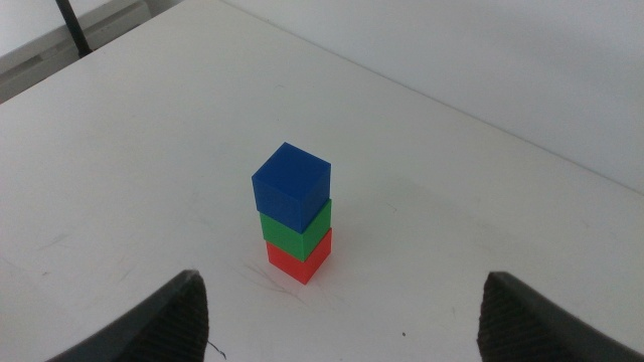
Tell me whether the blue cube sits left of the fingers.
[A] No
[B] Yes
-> B
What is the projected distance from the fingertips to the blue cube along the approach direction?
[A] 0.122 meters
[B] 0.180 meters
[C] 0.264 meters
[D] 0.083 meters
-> C
